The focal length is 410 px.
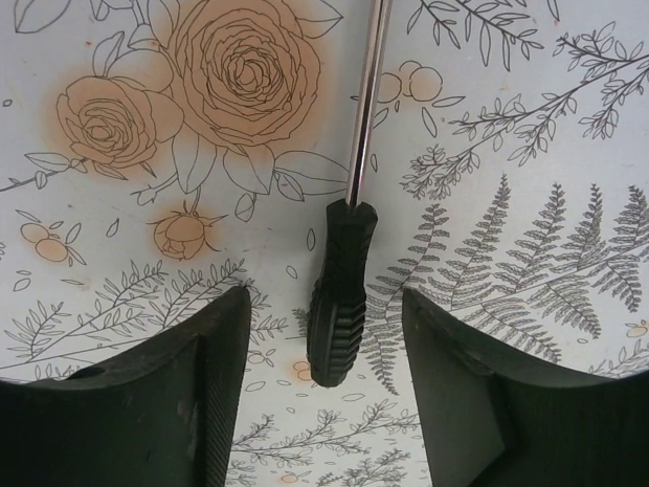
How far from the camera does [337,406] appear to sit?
0.19 m

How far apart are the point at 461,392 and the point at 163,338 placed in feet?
0.22

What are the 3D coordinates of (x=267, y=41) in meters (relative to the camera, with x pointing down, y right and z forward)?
(-0.051, -0.014, 0.103)

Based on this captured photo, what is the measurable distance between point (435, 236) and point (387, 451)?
0.14 metres

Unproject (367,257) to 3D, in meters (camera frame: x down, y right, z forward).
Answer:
(0.005, 0.015, 0.144)

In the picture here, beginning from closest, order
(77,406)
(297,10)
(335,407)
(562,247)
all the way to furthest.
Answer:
(77,406) < (297,10) < (562,247) < (335,407)

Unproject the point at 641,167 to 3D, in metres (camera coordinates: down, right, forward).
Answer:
(-0.024, 0.099, 0.128)

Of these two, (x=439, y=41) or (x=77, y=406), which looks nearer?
(x=77, y=406)

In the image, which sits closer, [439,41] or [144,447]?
[144,447]

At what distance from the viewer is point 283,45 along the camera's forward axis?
0.342 feet

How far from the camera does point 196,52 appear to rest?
10.4cm

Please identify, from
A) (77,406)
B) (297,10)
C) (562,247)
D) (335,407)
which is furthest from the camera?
(335,407)

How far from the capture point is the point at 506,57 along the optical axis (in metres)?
0.11

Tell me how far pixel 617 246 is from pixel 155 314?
0.17m

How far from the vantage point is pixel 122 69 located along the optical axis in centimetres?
10.6

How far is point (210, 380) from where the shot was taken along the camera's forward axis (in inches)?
3.85

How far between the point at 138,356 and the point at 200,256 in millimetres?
61

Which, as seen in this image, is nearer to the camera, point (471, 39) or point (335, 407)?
point (471, 39)

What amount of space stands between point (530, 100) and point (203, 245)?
10.9cm

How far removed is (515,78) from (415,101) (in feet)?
0.09

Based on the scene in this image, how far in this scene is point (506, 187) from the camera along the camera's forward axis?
130mm

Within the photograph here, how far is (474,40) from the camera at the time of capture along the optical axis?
10.5 centimetres

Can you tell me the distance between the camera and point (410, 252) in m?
0.14
